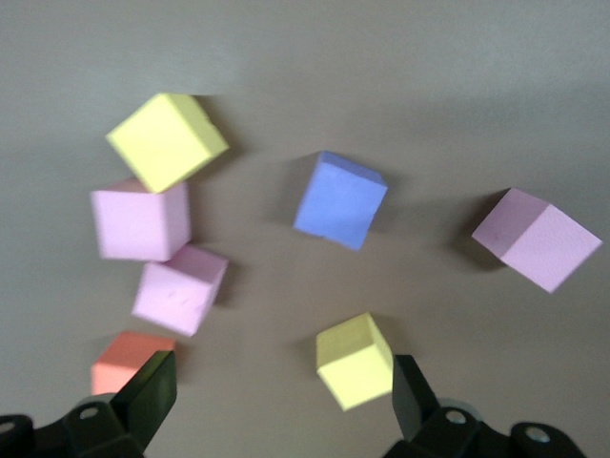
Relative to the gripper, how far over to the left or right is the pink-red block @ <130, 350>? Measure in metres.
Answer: Left: 0.186 metres
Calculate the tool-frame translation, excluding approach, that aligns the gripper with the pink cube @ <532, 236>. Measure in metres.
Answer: Right: 0.196 metres; up: 0.047 metres
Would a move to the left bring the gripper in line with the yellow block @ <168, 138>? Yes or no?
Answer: Yes
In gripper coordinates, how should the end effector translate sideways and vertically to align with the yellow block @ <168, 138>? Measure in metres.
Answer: Left: 0.101 metres; up: 0.125 metres
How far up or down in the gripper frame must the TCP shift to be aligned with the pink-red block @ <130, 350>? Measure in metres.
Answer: Down: 0.088 metres
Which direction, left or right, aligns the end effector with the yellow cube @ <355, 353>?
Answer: Right
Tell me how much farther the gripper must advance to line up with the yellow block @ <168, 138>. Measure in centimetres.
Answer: 14.0 centimetres
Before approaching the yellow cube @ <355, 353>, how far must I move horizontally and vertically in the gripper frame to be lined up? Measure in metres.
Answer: Right: 0.056 metres; down: 0.072 metres
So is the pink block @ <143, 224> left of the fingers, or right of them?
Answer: Left
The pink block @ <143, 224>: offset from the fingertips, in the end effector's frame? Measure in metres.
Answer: Left: 0.134 metres; up: 0.055 metres; forward: 0.164 metres
